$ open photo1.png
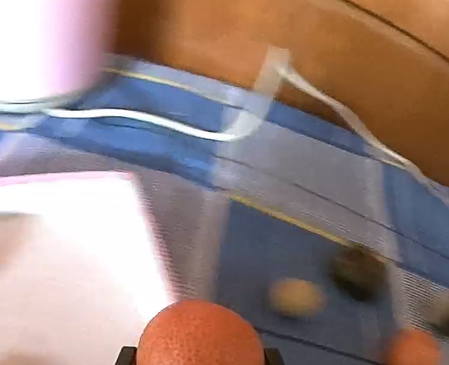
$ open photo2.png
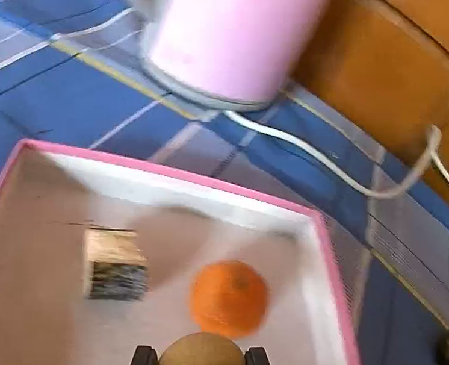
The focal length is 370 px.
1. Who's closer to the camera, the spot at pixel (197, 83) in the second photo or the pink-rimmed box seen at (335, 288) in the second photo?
the pink-rimmed box seen at (335, 288) in the second photo
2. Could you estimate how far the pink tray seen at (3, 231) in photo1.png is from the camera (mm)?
194 millimeters
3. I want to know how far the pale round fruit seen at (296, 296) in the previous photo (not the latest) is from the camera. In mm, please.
214 millimeters
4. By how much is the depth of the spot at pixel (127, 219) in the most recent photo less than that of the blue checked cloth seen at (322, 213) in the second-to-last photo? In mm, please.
118 millimeters
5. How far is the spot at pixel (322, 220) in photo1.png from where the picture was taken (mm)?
313 millimeters
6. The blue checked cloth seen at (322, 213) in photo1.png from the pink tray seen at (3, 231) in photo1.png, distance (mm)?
254 millimeters
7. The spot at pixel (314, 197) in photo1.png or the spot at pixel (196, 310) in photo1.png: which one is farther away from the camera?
the spot at pixel (314, 197) in photo1.png
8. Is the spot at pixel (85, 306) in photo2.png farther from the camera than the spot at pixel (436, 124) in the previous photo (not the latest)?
no
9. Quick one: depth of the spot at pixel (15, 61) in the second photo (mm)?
277 millimeters
